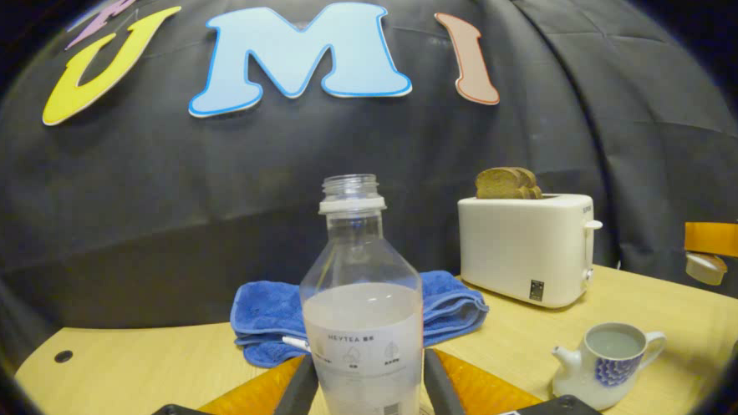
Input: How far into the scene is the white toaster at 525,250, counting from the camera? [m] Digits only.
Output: 0.342
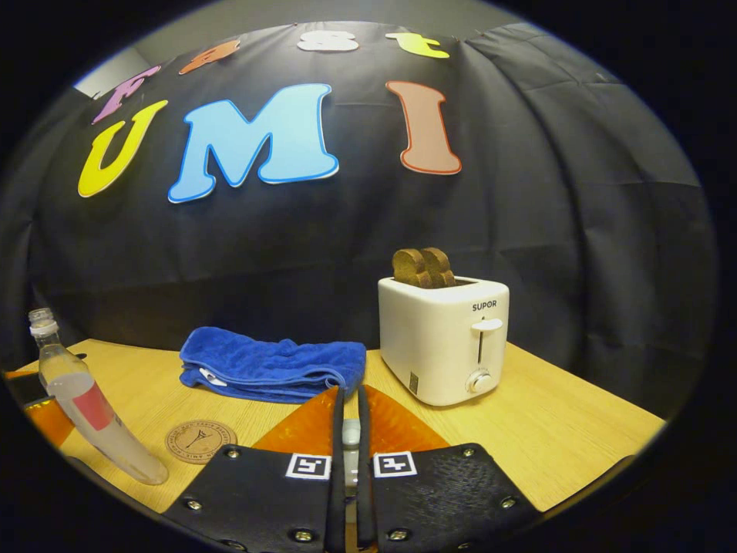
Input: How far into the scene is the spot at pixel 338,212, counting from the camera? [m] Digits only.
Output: 0.437
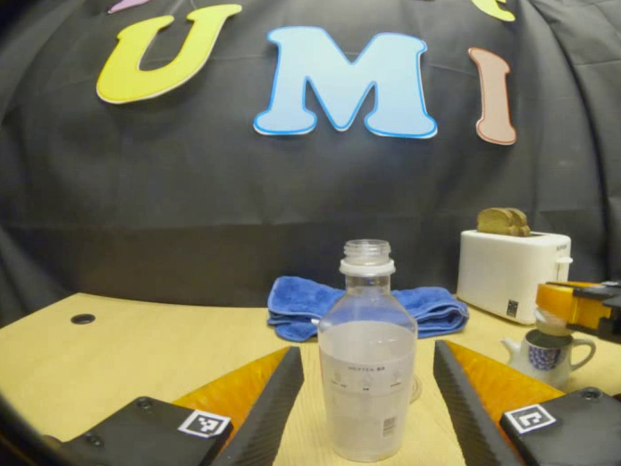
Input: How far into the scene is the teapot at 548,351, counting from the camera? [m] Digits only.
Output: 0.187
